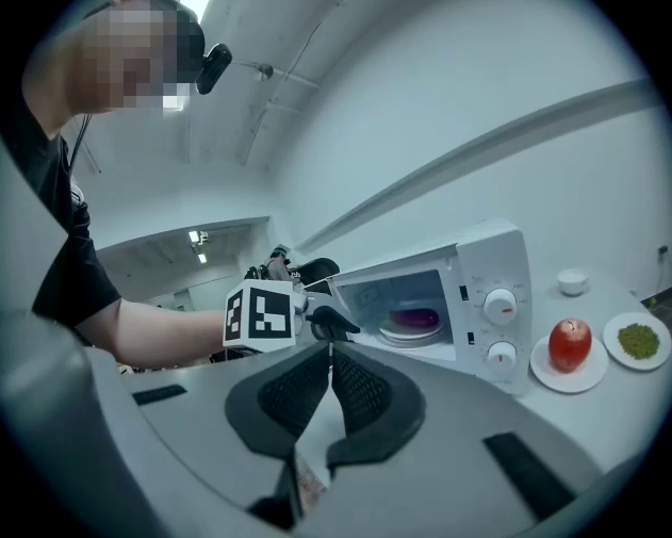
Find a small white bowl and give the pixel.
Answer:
[571, 280]

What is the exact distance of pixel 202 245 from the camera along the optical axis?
3.761 meters

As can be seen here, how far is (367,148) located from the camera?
119.5 centimetres

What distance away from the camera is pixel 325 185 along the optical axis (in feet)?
5.562

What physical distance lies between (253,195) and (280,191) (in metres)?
0.460

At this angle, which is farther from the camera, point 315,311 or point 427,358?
point 427,358

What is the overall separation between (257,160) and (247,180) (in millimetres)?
406

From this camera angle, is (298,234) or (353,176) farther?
(298,234)

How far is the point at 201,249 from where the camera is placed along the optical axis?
3.743 meters

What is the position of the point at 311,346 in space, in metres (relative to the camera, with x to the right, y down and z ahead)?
(-0.016, 0.052, 0.101)

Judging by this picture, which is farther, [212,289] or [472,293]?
[212,289]

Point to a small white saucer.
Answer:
(571, 380)

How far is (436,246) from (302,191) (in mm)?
2134

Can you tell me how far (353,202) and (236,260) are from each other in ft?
14.259

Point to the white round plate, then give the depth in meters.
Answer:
[410, 335], 0.358 meters

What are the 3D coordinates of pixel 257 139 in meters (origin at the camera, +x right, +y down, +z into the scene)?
(-1.171, -1.932, 1.852)

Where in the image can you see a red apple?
(569, 344)

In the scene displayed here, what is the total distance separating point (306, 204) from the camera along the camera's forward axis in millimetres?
2033

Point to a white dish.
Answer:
[612, 346]

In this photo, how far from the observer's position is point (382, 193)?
1.308 meters

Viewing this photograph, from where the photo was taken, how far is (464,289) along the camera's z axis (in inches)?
7.84

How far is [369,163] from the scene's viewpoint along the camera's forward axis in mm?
1244
